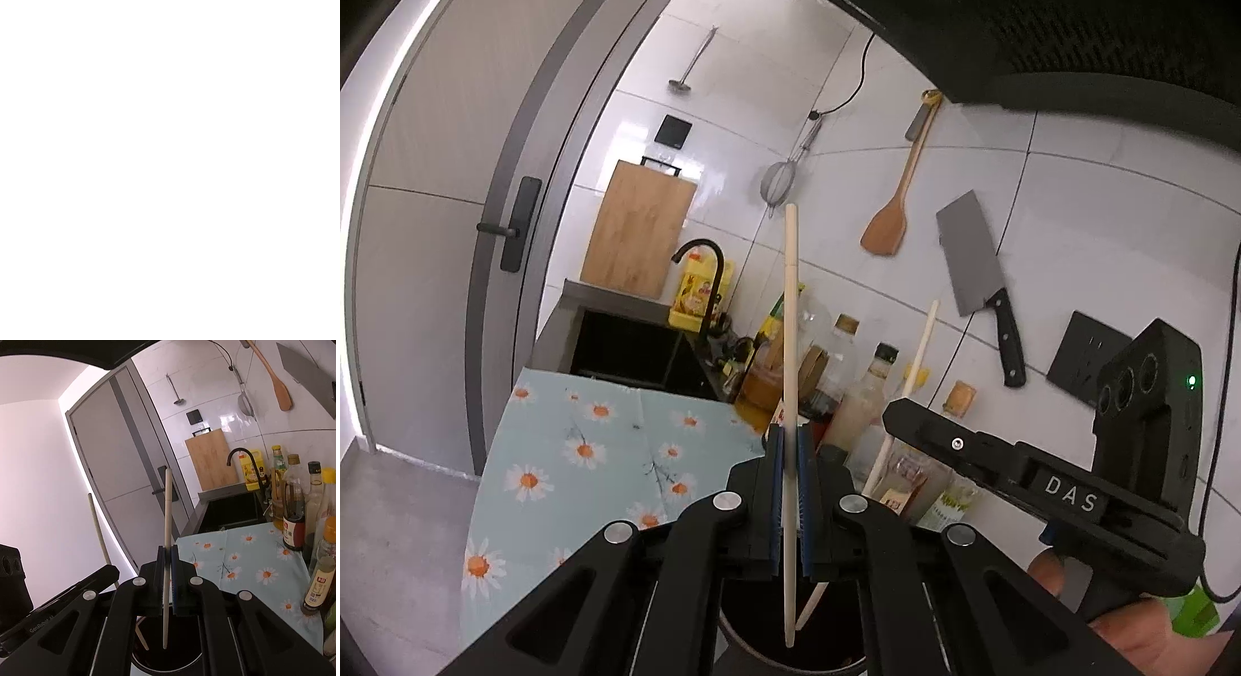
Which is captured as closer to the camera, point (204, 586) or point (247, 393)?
point (204, 586)

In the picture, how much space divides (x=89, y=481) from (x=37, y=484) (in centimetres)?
55.5

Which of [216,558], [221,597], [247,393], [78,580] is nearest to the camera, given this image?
[221,597]

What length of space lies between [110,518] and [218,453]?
118.6 cm

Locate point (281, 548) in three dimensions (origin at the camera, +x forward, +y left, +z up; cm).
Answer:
(36.5, -33.2, -11.7)

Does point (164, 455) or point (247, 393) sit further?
point (164, 455)

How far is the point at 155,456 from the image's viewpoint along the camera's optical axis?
1116mm

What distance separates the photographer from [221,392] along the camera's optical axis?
2.456ft

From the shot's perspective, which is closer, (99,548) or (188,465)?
(188,465)

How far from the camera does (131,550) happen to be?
163.1 centimetres

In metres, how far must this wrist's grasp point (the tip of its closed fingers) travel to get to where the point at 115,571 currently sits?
0.06

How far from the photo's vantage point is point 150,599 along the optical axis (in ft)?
0.22

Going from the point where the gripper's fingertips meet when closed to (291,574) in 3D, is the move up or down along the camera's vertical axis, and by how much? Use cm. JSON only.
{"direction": "down", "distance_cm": 11.9}

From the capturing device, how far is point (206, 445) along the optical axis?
36.23 inches

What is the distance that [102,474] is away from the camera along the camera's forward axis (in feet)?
4.49

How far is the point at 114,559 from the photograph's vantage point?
159.5 cm

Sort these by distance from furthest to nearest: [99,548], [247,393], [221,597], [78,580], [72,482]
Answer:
[99,548] → [72,482] → [78,580] → [247,393] → [221,597]

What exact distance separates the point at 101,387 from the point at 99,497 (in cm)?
107.0

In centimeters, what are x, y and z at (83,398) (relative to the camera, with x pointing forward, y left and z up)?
(108.7, 79.9, 105.3)

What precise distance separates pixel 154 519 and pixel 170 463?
0.51 meters

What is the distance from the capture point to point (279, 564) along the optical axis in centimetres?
32.4

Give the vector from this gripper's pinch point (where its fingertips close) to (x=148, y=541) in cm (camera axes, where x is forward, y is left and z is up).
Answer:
(135.3, 18.0, -27.8)

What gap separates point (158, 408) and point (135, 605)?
1.15 meters

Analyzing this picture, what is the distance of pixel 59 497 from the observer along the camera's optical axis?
3.887ft

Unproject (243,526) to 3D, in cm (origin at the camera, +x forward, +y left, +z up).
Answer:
(89.6, -46.3, -11.1)

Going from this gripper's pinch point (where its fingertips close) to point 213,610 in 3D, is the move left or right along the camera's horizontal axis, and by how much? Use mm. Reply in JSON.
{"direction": "right", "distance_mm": 20}

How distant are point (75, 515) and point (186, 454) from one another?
111.2 centimetres
